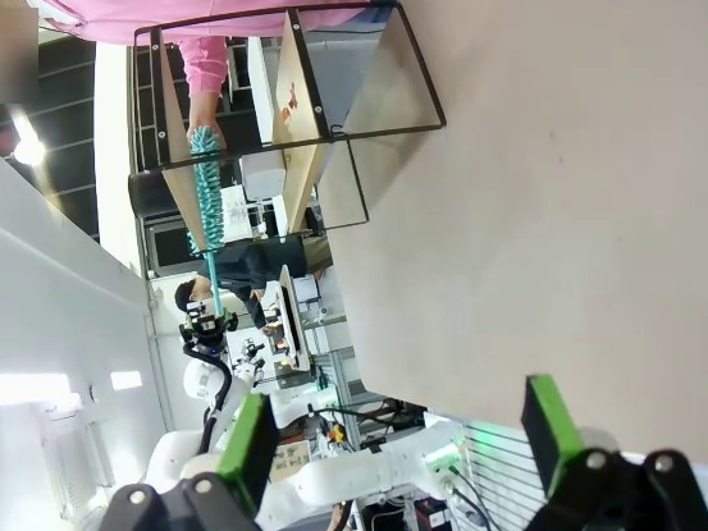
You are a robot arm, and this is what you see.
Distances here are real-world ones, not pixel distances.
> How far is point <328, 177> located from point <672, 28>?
It comes to 0.99 m.
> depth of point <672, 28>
Somewhere near 0.21 m.
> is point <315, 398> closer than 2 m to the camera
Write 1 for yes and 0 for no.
0
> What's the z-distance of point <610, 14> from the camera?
Looks like 0.26 m.
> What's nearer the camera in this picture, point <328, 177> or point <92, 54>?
Point <328, 177> is closest.
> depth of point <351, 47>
Roughly 2.98 m from the viewpoint.
